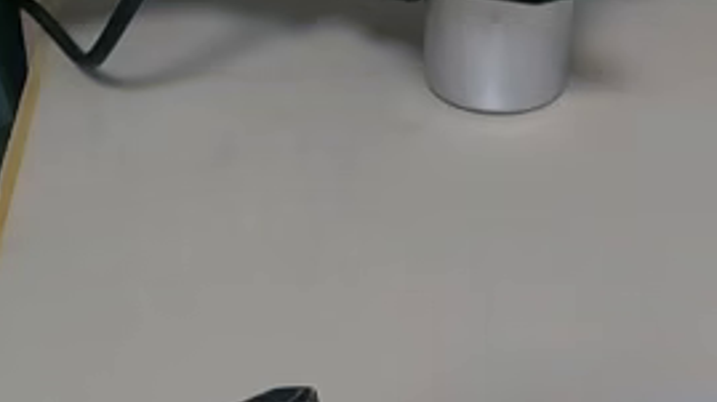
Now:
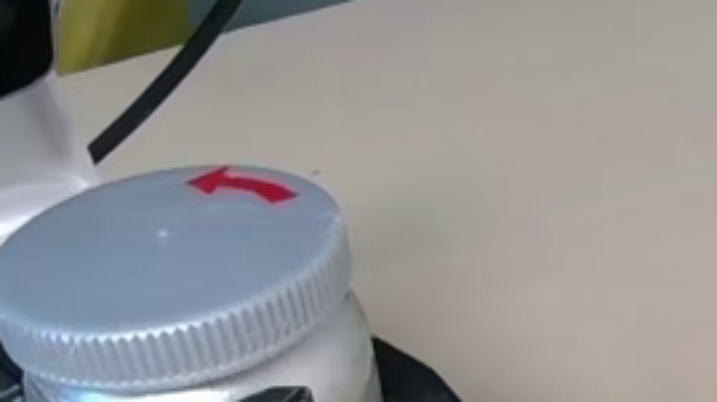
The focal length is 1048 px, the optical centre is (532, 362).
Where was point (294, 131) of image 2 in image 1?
out of view
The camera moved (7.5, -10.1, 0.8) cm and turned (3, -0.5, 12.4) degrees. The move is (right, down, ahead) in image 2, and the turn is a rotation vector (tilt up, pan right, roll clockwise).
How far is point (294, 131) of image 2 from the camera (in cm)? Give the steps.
Same point in image 1: out of view, so can't triangulate
Depth by eye ~ 57.9 cm
